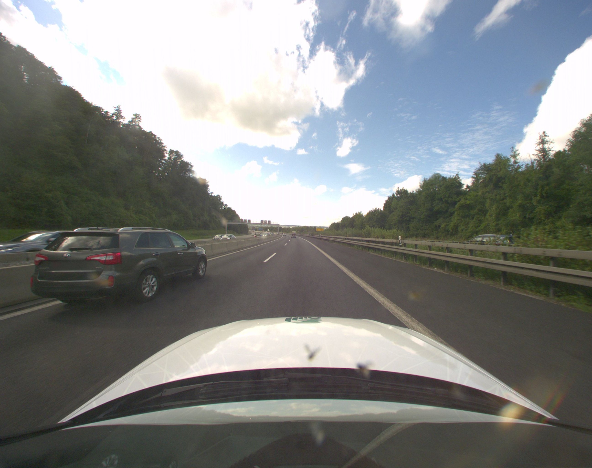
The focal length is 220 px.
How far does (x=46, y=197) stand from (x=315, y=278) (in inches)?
2025

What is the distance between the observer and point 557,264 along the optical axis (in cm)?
584

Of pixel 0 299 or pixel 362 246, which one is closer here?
pixel 0 299

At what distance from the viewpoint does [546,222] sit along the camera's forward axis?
78.6ft

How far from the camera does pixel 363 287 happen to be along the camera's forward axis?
249 inches

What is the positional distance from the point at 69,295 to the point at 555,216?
37124 mm

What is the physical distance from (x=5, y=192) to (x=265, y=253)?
48596 mm

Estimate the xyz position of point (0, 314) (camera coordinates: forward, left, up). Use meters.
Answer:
(2.62, 3.55, -0.95)

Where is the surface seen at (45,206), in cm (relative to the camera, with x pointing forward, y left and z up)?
(3660, 4203, 419)

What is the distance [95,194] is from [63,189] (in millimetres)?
7462

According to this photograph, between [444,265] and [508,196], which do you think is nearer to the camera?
[444,265]

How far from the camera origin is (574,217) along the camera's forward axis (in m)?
21.4

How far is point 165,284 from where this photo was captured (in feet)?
19.4

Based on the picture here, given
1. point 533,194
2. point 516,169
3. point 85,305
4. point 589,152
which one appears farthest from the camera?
point 516,169

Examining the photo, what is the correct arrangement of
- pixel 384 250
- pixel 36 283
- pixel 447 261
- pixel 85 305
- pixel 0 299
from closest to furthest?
pixel 0 299 < pixel 36 283 < pixel 85 305 < pixel 447 261 < pixel 384 250

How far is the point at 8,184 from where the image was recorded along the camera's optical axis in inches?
1355

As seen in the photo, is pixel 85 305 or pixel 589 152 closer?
pixel 85 305

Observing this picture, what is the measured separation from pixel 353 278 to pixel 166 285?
5579 mm

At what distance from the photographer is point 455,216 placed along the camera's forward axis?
38.3 meters

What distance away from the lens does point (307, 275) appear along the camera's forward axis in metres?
8.17

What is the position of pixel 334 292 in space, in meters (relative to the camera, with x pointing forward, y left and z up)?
(5.69, -0.89, -1.52)

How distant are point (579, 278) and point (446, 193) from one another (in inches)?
1713

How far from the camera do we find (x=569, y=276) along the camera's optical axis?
491cm
